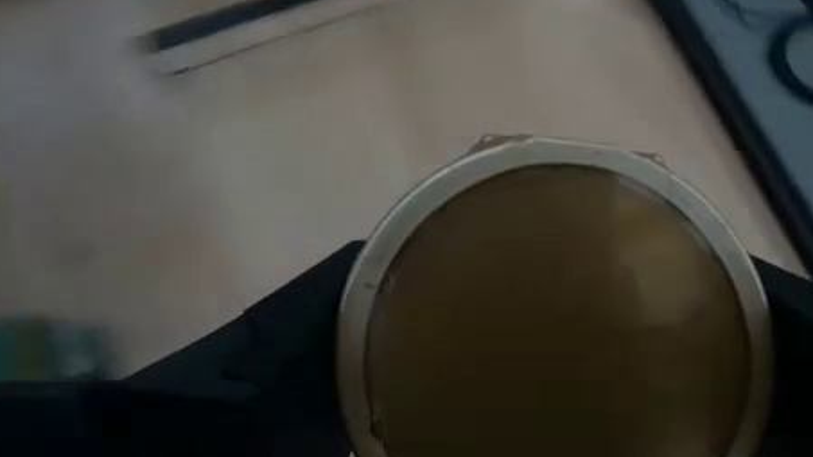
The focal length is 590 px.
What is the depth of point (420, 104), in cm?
29.7
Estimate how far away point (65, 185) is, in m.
0.415
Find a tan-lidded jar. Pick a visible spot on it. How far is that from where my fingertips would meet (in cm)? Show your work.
Where the fingertips would meet: at (537, 258), depth ≈ 10.9 cm
Tan-lidded jar: at (551, 318), depth ≈ 7.9 cm
Forward = object depth − fingertip depth = 7.9 − 10.9 = -3.0 cm
Right of the fingertips ≈ -0.1 cm
Down from the fingertips ≈ 0.3 cm
Straight-line distance = √(forward² + right² + down²) = √((-3.0)² + (-0.1)² + 0.3²) = 3.0 cm
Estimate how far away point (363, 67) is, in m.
0.301
